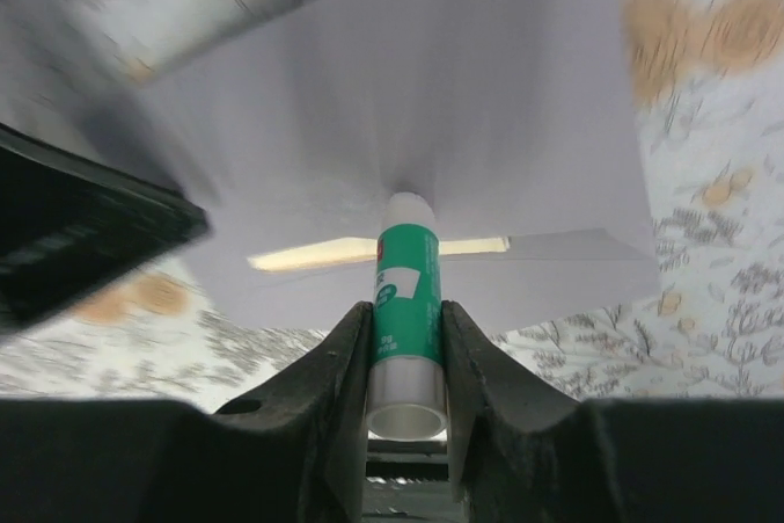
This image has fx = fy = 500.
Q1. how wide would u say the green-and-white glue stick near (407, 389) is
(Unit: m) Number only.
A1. 0.017

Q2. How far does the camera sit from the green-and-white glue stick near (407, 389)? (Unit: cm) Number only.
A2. 11.3

